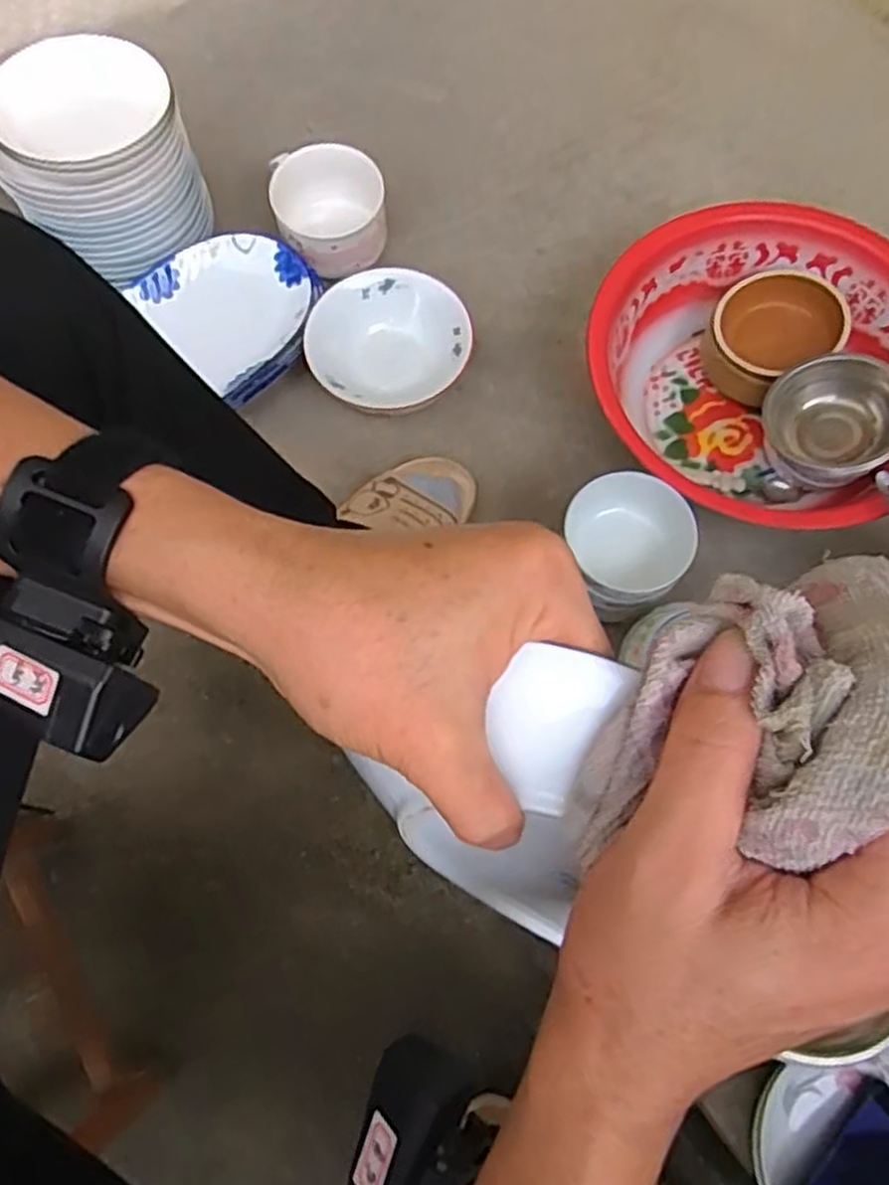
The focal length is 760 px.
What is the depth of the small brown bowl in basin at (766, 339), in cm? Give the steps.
Endpoints: (706, 378), (834, 288)
Actual size ~ 17.3 cm
Size in pixels = sqrt((834 - 706)**2 + (378 - 288)**2) = 156 px
Depth = focal length * actual size / size in pixels = 760 * 17.3 / 156 = 84.3 cm
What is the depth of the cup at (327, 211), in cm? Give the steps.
Endpoints: (328, 142), (328, 280)
Actual size ~ 16.0 cm
Size in pixels = 280 - 142 = 138 px
Depth = focal length * actual size / size in pixels = 760 * 16.0 / 138 = 88.1 cm
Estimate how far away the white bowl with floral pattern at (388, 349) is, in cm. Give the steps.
Endpoints: (303, 341), (473, 341)
Actual size ~ 19.1 cm
Size in pixels = 473 - 303 = 170 px
Depth = focal length * actual size / size in pixels = 760 * 19.1 / 170 = 85.4 cm
